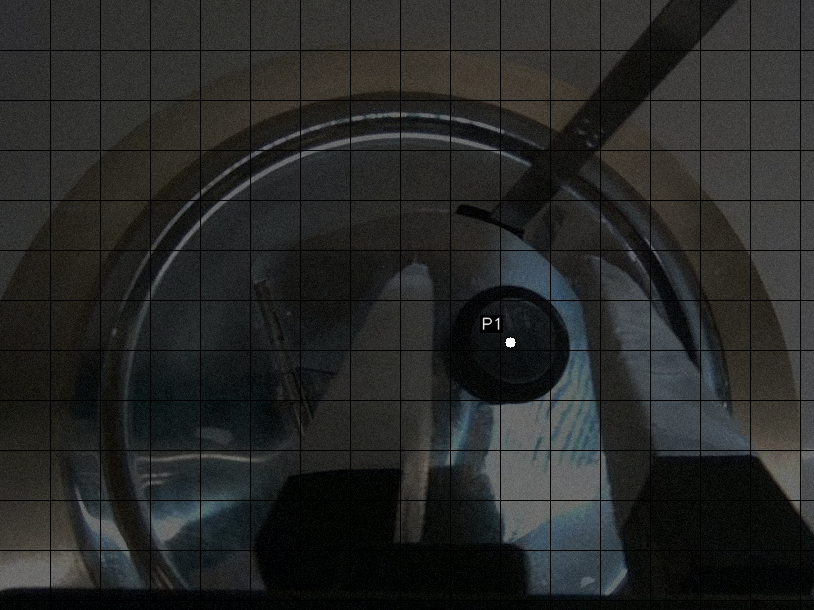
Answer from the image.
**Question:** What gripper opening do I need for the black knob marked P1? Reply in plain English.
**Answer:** Around 4.3 centimetres, I'd say.

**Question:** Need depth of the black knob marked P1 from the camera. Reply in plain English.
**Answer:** Close to 19.8 centimetres.

